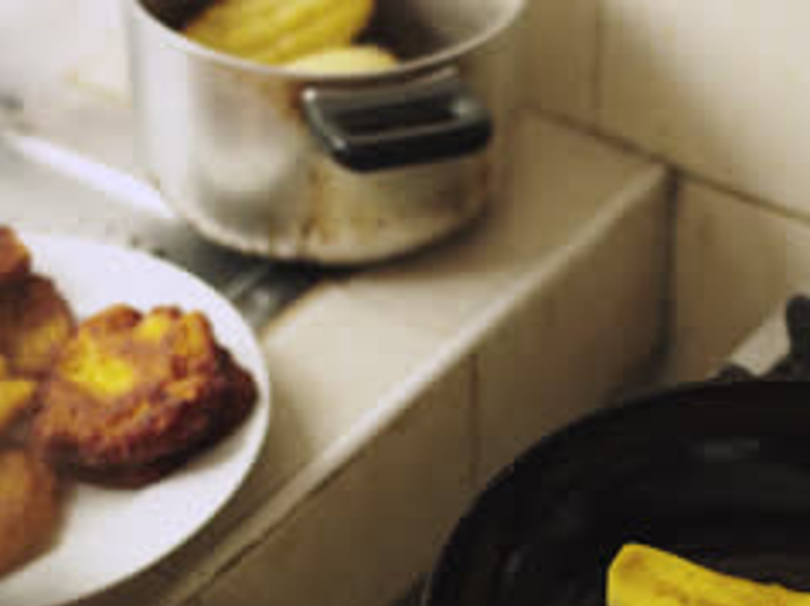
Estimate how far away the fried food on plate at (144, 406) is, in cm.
75.9
